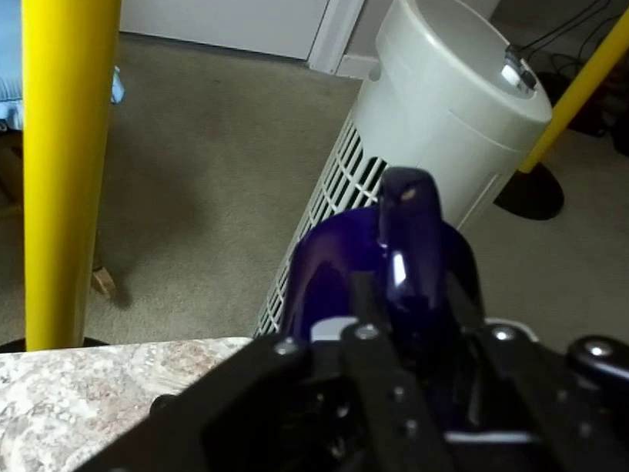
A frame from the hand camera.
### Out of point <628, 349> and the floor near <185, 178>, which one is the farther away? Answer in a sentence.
My answer is the floor near <185, 178>.

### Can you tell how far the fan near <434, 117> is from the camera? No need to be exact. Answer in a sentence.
I'd estimate 46 centimetres.

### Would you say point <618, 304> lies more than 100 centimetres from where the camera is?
Yes.

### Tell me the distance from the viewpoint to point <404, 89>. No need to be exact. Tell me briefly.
Estimated at 46 centimetres.

